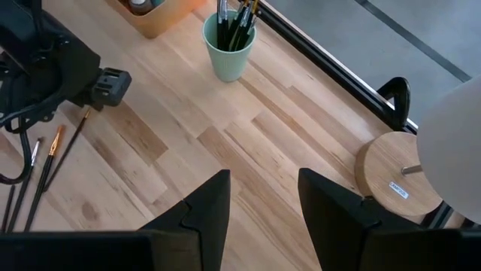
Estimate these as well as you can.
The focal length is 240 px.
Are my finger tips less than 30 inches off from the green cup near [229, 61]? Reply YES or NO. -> YES
